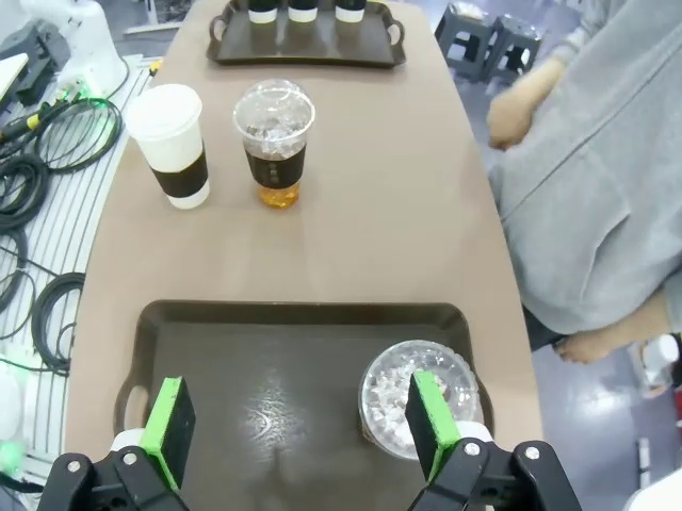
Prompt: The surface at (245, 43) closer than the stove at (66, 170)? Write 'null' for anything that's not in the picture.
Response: null

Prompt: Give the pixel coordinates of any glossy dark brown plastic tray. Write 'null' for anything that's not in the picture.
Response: (266, 404)

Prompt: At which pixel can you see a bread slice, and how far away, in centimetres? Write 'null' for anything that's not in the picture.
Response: null

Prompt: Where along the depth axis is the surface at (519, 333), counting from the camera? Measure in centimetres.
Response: 47.7

